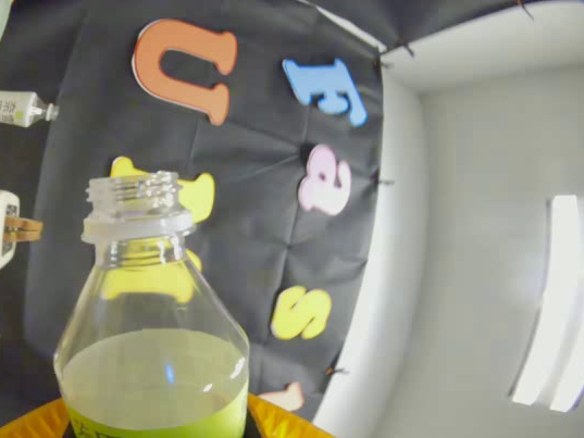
Question: Is the surface at column 438, row 135 or is the surface at column 256, row 317 the farther one from the camera?
Answer: The surface at column 438, row 135

Question: how far away is the surface at column 257, row 162 from the surface at column 438, row 135
Measure in m.
Answer: 1.67 m

Question: the depth at the surface at column 396, row 221 (m)?
Answer: 1.79 m

Question: Say whether the surface at column 368, row 420 is located less than 4.5 m from the camera that shot this. (Y/N)
Answer: Y

Question: Determine whether the surface at column 257, row 162 is positioned at a distance of less than 0.8 m from the camera. (Y/N)
Answer: N

Question: Tell me the distance from the viewpoint to the surface at column 221, row 3. Measure in m.
Answer: 0.84 m

Question: Estimate the real-world distance between the surface at column 221, row 3 and the surface at column 342, row 102. Measure in m.
Answer: 0.57 m

